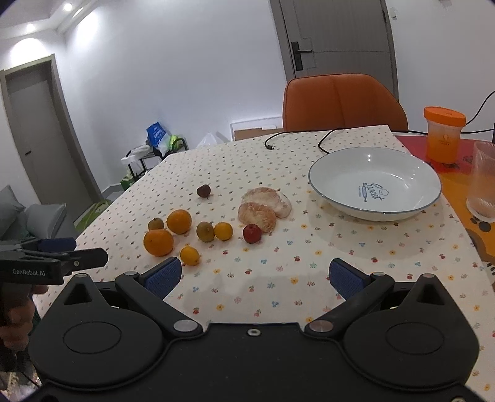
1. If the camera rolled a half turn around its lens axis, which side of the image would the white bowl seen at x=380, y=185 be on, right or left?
Left.
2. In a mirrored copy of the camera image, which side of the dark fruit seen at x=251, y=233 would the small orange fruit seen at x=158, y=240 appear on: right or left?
Right.
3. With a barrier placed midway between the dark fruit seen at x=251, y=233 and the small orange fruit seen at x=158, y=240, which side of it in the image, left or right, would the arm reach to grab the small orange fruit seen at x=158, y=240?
Left.
